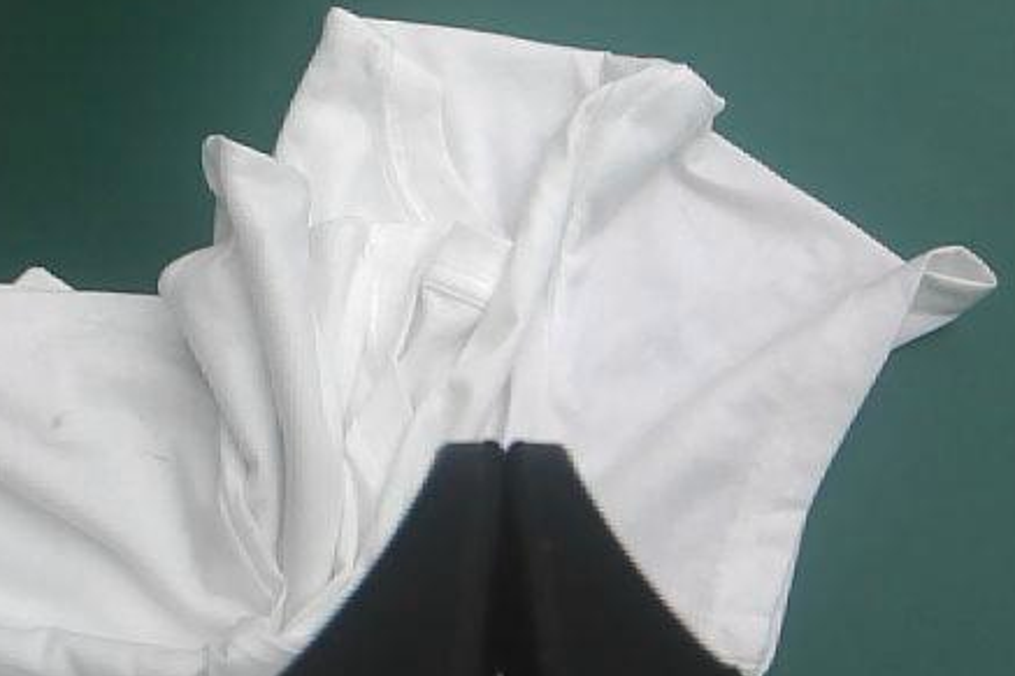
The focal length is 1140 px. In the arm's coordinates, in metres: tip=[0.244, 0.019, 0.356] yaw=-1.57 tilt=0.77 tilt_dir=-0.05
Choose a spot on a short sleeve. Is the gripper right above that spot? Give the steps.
Short sleeve: pixel (795, 347)
Going straight down, the gripper lands at: (441, 651)
Offset right in the picture ≈ 0.122 m
Offset up in the picture ≈ 0.104 m
Picture right, in the arm's axes = (cos(yaw), sin(yaw)) = (cos(-1.57), sin(-1.57)) = (0.001, -1.000)
Picture up, in the arm's axes = (-sin(yaw), cos(yaw)) = (1.000, 0.001)
Move = offset right · picture right + offset up · picture up = 0.122 · (0.001, -1.000) + 0.104 · (1.000, 0.001) = (0.104, -0.122) m
Goal = tip + move = (0.244, 0.019) + (0.104, -0.122) = (0.348, -0.103) m
Distance to move = √(0.104² + (-0.122)²) = 0.160 m
Lined up (within 0.02 m)? 0.160 ≥ 0.02, so no
